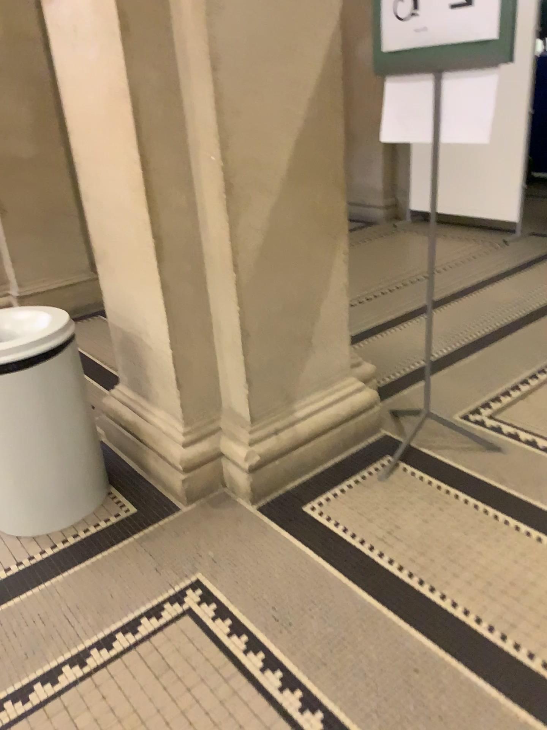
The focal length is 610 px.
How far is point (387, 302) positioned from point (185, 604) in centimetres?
280

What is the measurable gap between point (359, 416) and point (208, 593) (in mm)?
1006

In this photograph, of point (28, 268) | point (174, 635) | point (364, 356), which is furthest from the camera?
point (28, 268)

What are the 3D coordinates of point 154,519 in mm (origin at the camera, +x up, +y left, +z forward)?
(-580, 449, 2256)

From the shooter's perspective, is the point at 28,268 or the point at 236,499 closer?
the point at 236,499

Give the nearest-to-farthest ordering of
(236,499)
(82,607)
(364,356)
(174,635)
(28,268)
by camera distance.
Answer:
(174,635) < (82,607) < (236,499) < (364,356) < (28,268)

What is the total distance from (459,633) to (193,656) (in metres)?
0.74

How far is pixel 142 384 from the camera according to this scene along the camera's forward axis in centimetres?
252

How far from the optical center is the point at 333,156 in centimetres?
214

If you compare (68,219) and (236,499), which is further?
(68,219)

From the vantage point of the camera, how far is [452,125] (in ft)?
6.59

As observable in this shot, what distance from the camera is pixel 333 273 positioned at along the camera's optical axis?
230 centimetres

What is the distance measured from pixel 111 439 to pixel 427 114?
1.83m

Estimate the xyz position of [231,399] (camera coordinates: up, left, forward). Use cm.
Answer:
(-13, 16, 225)

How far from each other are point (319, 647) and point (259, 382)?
918 mm

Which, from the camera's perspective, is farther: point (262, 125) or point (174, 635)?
point (262, 125)

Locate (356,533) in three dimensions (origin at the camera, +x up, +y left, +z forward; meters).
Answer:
(-0.59, -0.28, 2.09)

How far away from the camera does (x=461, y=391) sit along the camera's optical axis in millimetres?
2953

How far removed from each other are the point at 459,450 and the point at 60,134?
3.31 meters

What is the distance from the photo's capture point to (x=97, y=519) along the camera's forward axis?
7.49ft

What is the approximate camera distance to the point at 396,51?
2.02 metres

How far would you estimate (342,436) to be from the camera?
2.51 m

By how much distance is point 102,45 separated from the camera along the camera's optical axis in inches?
73.0
